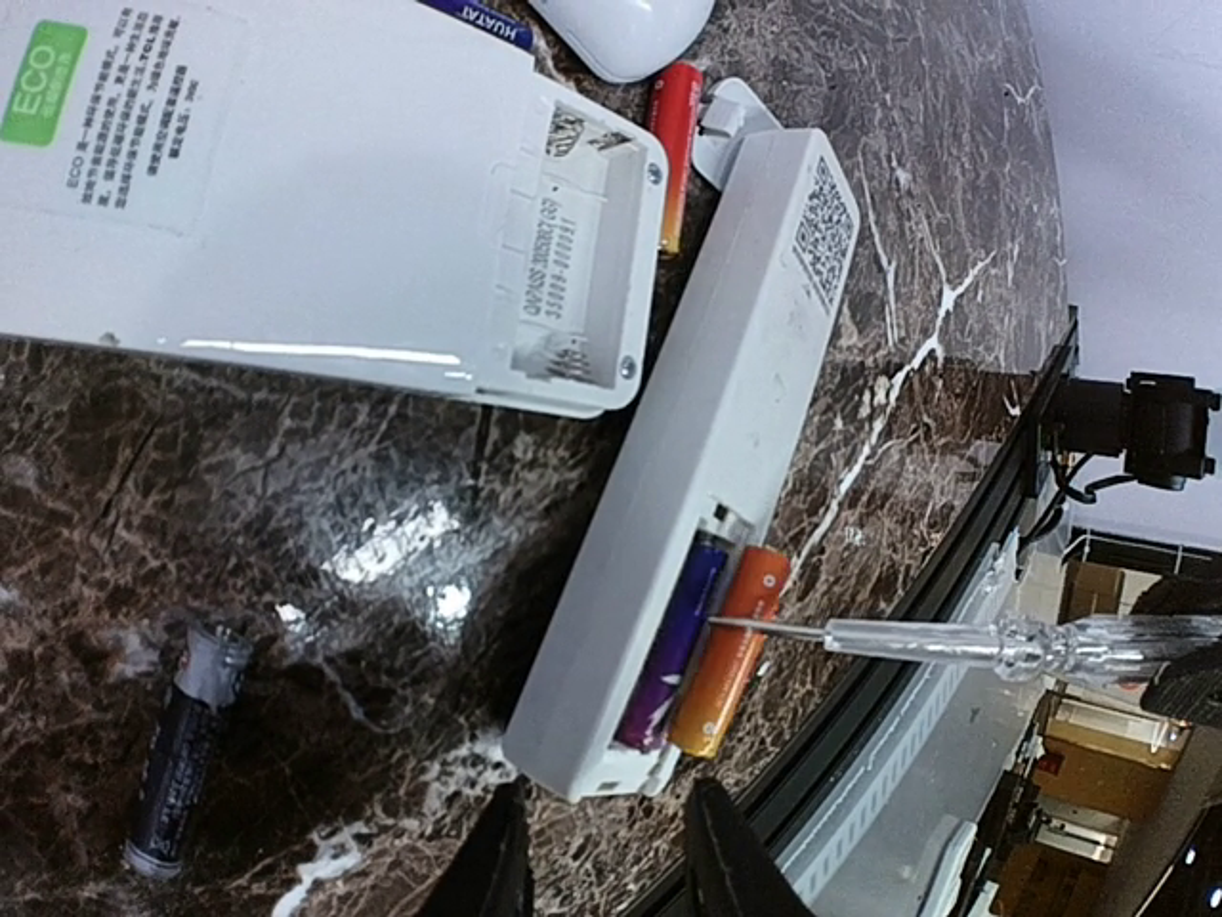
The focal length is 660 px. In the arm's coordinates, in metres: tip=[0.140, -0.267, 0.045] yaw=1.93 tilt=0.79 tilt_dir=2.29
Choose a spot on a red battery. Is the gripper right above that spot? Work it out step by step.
Red battery: at (680, 85)
Spot straight below the gripper: (533, 758)
Offset right in the image ≈ 0.045 m
Offset up in the image ≈ 0.125 m
Image right, in the arm's axes = (cos(yaw), sin(yaw)) = (cos(1.93), sin(1.93)) = (-0.352, 0.936)
Image up, in the arm's axes = (-sin(yaw), cos(yaw)) = (-0.936, -0.352)
Move = offset right × image right + offset up × image up = 0.045 × (-0.352, 0.936) + 0.125 × (-0.936, -0.352) = (-0.133, -0.002) m
Target = tip + move = (0.140, -0.267) + (-0.133, -0.002) = (0.007, -0.269) m
Distance to move = √((-0.133)² + (-0.002)²) = 0.133 m
Lined up (within 0.02 m)? 0.133 ≥ 0.02, so no
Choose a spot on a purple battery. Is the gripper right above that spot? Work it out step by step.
Purple battery: at (642, 726)
Spot straight below the gripper: (533, 758)
Offset right in the image ≈ 0.019 m
Offset up in the image ≈ 0.002 m
Image right, in the arm's axes = (cos(yaw), sin(yaw)) = (cos(1.93), sin(1.93)) = (-0.352, 0.936)
Image up, in the arm's axes = (-sin(yaw), cos(yaw)) = (-0.936, -0.352)
Move = offset right × image right + offset up × image up = 0.019 × (-0.352, 0.936) + 0.002 × (-0.936, -0.352) = (-0.009, 0.017) m
Target = tip + move = (0.140, -0.267) + (-0.009, 0.017) = (0.131, -0.250) m
Distance to move = √((-0.009)² + 0.017²) = 0.019 m
Lined up (within 0.02 m)? 0.019 < 0.02, so yes
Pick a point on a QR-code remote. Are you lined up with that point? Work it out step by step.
QR-code remote: at (825, 230)
Spot straight below the gripper: (533, 758)
Offset right in the image ≈ 0.078 m
Offset up in the image ≈ 0.097 m
Image right, in the arm's axes = (cos(yaw), sin(yaw)) = (cos(1.93), sin(1.93)) = (-0.352, 0.936)
Image up, in the arm's axes = (-sin(yaw), cos(yaw)) = (-0.936, -0.352)
Move = offset right × image right + offset up × image up = 0.078 × (-0.352, 0.936) + 0.097 × (-0.936, -0.352) = (-0.118, 0.039) m
Target = tip + move = (0.140, -0.267) + (-0.118, 0.039) = (0.022, -0.228) m
Distance to move = √((-0.118)² + 0.039²) = 0.124 m
Lined up (within 0.02 m)? 0.124 ≥ 0.02, so no
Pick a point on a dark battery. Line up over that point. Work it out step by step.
Dark battery: at (201, 696)
Spot straight below the gripper: (533, 758)
Offset right in the image ≈ -0.051 m
Offset up in the image ≈ 0.027 m
Image right, in the arm's axes = (cos(yaw), sin(yaw)) = (cos(1.93), sin(1.93)) = (-0.352, 0.936)
Image up, in the arm's axes = (-sin(yaw), cos(yaw)) = (-0.936, -0.352)
Move = offset right × image right + offset up × image up = -0.051 × (-0.352, 0.936) + 0.027 × (-0.936, -0.352) = (-0.007, -0.057) m
Target = tip + move = (0.140, -0.267) + (-0.007, -0.057) = (0.133, -0.324) m
Distance to move = √((-0.007)² + (-0.057)²) = 0.057 m
Already lined up (within 0.02 m)? 0.057 ≥ 0.02, so no
